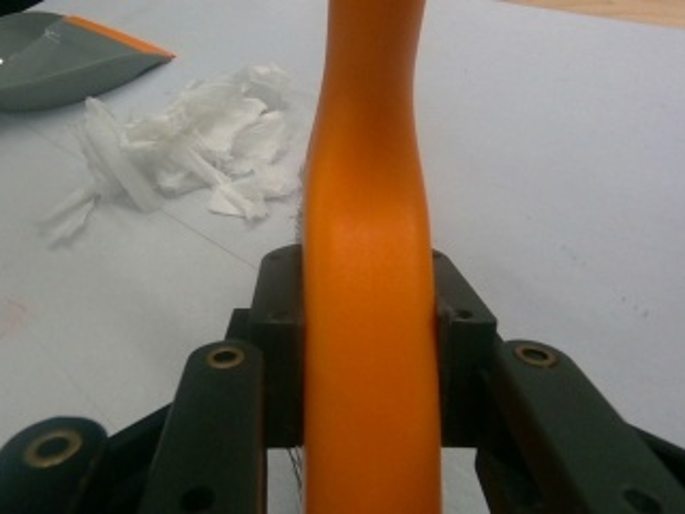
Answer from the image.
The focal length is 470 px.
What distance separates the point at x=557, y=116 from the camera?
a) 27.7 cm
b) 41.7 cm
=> a
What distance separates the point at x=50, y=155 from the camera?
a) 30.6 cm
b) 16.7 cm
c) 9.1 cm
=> a
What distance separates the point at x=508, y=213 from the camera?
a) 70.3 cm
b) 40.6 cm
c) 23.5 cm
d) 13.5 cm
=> c
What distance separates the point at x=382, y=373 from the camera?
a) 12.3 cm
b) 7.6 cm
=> b
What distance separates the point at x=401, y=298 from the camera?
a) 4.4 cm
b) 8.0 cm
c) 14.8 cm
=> b
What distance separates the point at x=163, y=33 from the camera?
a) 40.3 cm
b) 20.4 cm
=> a
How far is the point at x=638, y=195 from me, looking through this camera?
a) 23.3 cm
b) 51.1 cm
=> a
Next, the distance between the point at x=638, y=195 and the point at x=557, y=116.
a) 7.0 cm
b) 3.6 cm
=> a
